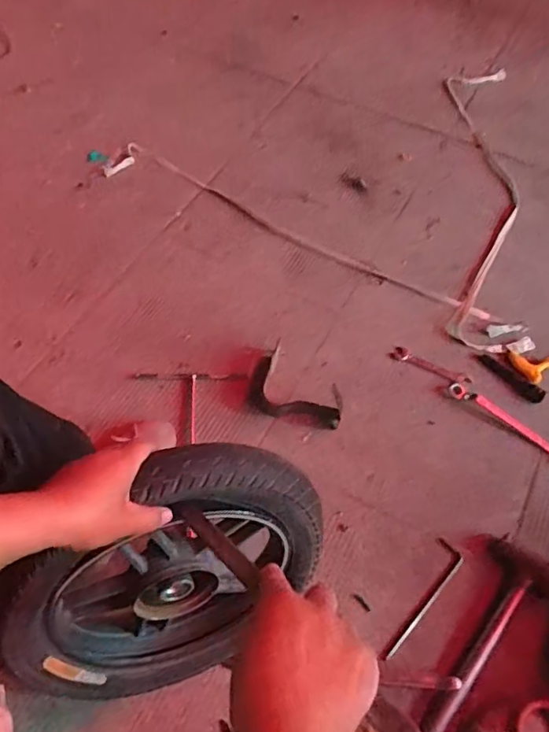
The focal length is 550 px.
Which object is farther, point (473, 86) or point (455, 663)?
point (473, 86)

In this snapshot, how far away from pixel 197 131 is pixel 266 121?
163 mm

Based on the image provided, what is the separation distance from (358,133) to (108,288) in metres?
0.67

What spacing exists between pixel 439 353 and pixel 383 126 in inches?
25.73

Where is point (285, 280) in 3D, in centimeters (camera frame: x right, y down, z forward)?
(2.2, -16.5, 106.0)

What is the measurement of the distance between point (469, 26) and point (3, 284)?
134.1cm

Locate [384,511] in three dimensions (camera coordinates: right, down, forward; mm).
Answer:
(165, 219, 826)

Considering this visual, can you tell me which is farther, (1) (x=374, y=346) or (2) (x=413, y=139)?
(2) (x=413, y=139)

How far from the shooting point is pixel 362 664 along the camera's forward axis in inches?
13.43

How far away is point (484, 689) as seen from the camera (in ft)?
2.25

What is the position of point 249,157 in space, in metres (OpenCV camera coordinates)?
(-0.056, -0.476, 1.249)

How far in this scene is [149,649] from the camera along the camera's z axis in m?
0.66

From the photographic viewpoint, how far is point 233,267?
1078 mm

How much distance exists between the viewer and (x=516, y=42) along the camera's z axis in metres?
1.52

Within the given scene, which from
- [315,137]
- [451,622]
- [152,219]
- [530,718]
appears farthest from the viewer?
[315,137]

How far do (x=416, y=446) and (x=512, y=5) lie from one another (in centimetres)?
146.9

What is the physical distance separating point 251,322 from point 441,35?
106.5 cm

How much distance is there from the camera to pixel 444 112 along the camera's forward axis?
134.5 centimetres

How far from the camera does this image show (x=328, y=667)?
324 mm

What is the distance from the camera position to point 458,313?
100.6 centimetres

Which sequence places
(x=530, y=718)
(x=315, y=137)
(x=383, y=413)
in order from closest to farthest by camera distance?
(x=530, y=718), (x=383, y=413), (x=315, y=137)

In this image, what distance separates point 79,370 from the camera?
0.93m
